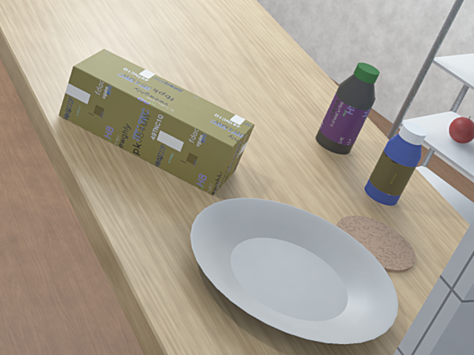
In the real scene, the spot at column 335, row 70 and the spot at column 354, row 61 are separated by 104mm, point to point.
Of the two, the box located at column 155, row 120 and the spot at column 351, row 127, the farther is the spot at column 351, row 127.
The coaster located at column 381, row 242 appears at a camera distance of 1035mm.
